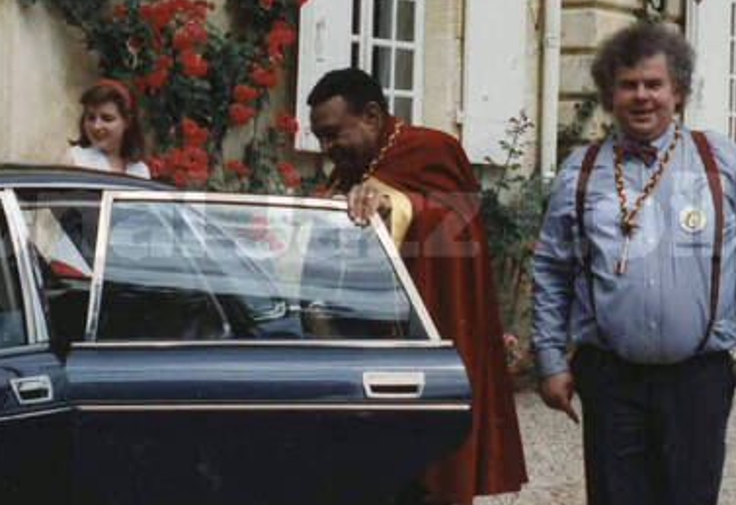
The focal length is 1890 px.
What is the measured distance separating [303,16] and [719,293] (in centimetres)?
640

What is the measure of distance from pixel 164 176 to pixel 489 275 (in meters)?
5.26

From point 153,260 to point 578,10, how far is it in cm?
889

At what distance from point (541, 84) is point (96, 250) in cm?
872

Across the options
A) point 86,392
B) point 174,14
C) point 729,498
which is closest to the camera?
point 86,392

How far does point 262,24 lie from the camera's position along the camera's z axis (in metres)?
10.9

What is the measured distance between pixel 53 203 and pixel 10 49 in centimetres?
505

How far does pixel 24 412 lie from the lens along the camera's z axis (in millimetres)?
4435

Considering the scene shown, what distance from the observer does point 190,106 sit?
10390mm

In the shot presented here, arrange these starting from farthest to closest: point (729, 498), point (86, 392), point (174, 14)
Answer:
point (174, 14), point (729, 498), point (86, 392)

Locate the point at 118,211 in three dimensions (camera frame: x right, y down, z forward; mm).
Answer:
(-641, -105, 4824)

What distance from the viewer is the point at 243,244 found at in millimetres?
4973

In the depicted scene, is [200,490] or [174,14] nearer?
[200,490]

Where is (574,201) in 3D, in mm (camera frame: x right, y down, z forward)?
(560, -138, 5137)

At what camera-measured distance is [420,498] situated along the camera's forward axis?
495 cm

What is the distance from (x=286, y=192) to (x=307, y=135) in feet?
1.17

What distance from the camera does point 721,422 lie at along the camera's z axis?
4995 millimetres

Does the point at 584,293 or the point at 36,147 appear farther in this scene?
the point at 36,147

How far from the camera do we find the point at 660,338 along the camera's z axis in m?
4.90

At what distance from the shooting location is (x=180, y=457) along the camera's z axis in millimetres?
4594

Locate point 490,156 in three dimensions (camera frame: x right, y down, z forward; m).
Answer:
(0.82, -0.64, 12.65)

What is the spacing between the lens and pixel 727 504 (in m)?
8.45
